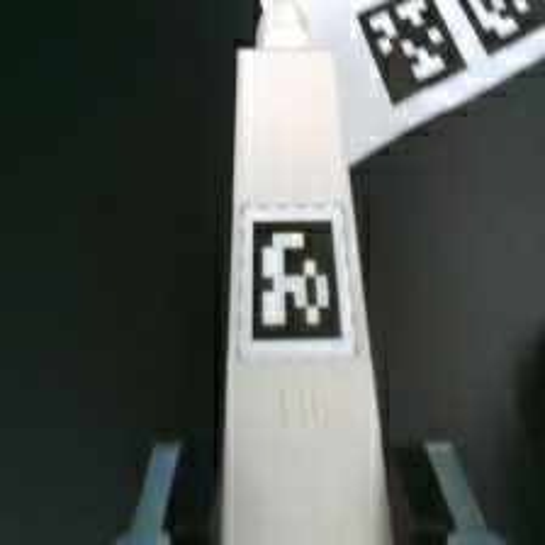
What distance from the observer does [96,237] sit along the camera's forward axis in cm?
20.4

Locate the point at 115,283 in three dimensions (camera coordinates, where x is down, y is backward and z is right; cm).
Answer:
(0.4, -19.5, -8.1)

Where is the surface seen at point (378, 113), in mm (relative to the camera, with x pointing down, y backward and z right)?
(-49, -218, 58)

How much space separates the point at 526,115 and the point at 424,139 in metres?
0.06

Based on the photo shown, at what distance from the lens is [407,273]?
0.19 meters

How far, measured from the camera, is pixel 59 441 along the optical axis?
173 millimetres

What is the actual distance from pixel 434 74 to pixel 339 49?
5.6cm

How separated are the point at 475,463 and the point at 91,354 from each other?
17.4 cm

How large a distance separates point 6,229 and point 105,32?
0.09 meters

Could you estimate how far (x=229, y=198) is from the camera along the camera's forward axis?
0.21m

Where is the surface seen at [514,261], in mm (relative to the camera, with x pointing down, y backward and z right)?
(-2, -185, 114)

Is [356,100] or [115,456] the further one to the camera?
[356,100]

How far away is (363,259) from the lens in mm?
191

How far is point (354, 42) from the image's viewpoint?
23.6 cm

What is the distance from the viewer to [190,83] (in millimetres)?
234

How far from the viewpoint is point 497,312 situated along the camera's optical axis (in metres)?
0.18

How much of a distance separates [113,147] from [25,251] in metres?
0.06

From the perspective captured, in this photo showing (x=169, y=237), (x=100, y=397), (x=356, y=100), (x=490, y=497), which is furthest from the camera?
(x=356, y=100)

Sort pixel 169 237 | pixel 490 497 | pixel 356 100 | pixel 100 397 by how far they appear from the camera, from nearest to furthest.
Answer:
1. pixel 490 497
2. pixel 100 397
3. pixel 169 237
4. pixel 356 100

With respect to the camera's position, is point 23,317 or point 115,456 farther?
point 23,317

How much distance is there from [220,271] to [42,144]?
0.396 feet

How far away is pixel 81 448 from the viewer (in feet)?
0.56

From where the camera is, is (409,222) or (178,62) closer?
(409,222)
